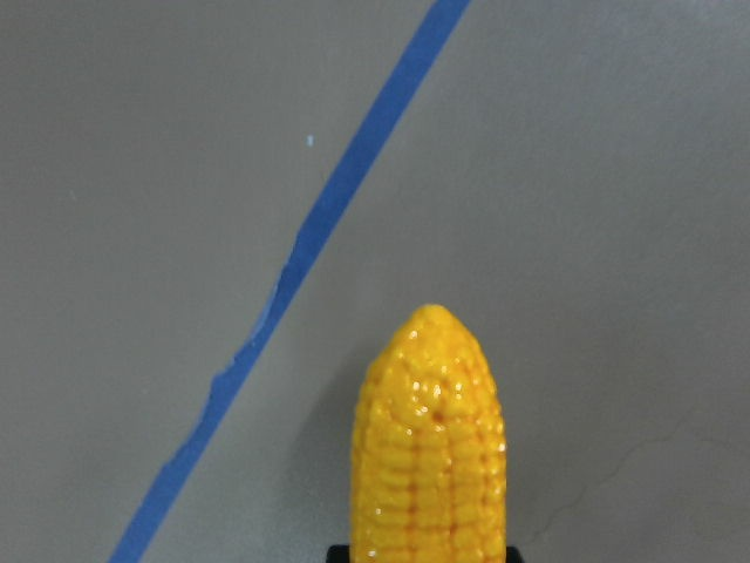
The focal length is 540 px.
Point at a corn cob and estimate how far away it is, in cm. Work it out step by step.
Location: (428, 442)
Edge pixels: (354, 433), (503, 433)
Apparent size = 503 − 354 = 149 px
True size ≈ 3.7 cm
Distance = focal length × true size / apparent size = 540 × 3.7 / 149 = 13.4 cm
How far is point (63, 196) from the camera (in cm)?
19.0
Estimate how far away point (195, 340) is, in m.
0.19
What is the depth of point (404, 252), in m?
0.18
